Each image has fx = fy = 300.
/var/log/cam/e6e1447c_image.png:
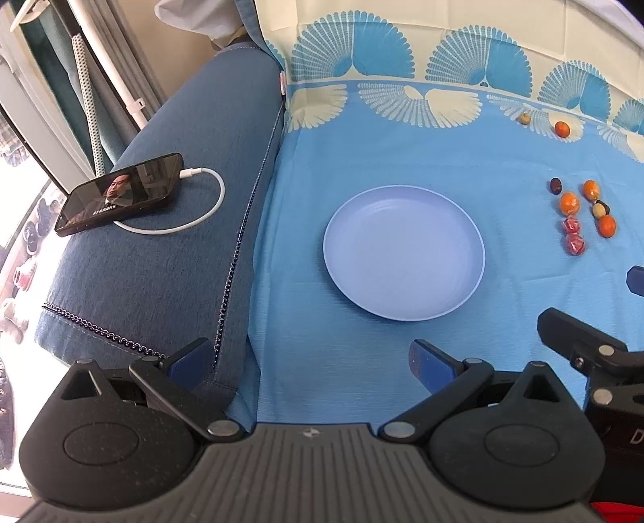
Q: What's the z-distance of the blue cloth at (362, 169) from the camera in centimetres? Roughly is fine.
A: 46 cm
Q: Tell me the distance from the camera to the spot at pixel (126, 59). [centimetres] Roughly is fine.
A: 60 cm
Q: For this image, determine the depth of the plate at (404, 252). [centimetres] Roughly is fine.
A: 36 cm
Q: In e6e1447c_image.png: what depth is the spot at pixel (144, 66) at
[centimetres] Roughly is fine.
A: 69 cm
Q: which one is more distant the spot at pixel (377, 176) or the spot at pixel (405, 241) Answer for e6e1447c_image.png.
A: The spot at pixel (377, 176)
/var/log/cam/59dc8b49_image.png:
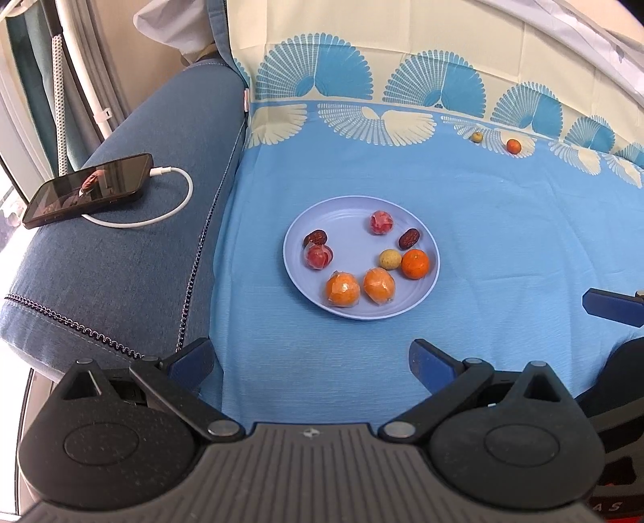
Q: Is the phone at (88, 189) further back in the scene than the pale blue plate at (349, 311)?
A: No
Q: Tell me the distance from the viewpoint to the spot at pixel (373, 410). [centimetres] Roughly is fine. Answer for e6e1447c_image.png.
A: 28 cm
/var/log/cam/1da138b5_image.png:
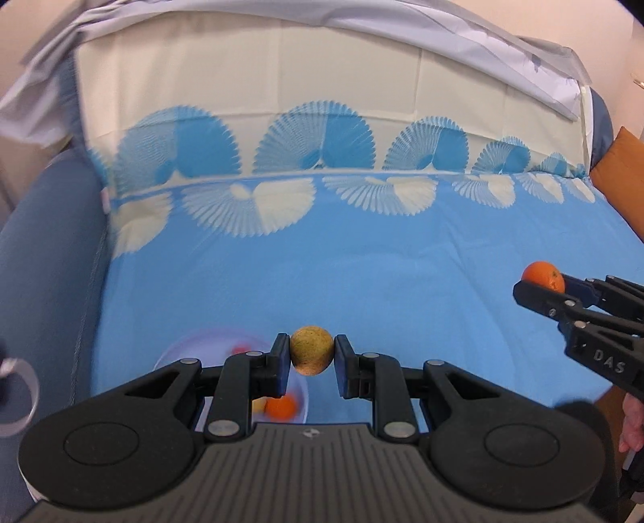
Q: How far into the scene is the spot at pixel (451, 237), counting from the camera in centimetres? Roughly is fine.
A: 55 cm
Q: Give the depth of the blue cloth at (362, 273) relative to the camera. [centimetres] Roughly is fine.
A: 49 cm
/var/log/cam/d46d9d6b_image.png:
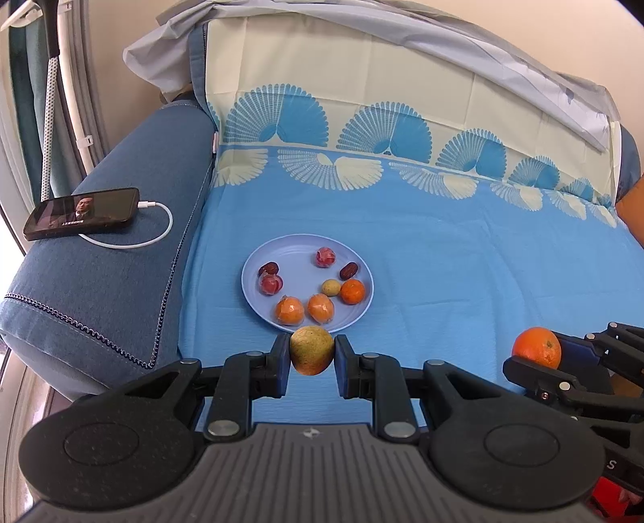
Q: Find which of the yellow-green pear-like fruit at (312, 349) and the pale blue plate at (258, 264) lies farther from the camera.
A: The pale blue plate
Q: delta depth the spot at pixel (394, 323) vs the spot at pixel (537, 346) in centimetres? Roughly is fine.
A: 29 cm
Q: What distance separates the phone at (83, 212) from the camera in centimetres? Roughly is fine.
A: 28 cm
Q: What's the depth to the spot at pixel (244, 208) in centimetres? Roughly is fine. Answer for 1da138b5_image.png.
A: 57 cm
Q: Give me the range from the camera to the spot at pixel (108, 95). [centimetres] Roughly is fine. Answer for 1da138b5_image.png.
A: 39 cm
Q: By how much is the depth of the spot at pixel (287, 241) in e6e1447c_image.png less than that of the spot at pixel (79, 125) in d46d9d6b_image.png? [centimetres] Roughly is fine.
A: 15 cm
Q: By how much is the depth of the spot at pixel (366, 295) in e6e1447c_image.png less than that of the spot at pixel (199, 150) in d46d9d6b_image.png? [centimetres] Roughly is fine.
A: 22 cm
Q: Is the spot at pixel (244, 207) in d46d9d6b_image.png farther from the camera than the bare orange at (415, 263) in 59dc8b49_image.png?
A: Yes
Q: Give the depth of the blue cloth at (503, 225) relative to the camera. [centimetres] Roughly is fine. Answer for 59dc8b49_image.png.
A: 42 cm
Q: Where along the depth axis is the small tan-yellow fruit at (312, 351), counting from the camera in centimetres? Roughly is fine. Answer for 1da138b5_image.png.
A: 13 cm
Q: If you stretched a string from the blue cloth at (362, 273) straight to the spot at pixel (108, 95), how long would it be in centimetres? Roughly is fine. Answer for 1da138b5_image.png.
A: 58 cm
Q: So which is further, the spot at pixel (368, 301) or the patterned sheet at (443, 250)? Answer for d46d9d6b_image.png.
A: The patterned sheet at (443, 250)
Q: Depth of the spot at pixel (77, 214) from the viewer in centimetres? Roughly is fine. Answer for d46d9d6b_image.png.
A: 28 cm
